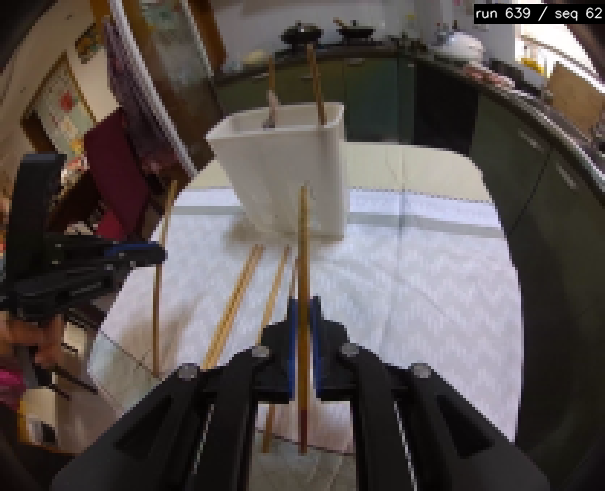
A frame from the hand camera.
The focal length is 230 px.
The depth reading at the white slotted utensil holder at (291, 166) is 22 cm.
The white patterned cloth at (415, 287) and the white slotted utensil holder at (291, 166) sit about 18 cm from each other.
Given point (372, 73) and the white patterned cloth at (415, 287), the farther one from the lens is point (372, 73).
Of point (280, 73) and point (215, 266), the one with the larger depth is point (280, 73).
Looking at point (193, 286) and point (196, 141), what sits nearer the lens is point (193, 286).
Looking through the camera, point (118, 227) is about 96 cm away.
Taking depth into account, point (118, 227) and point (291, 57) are 150 cm apart.
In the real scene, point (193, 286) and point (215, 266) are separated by 4 cm, point to point.
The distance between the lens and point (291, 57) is 116 cm.
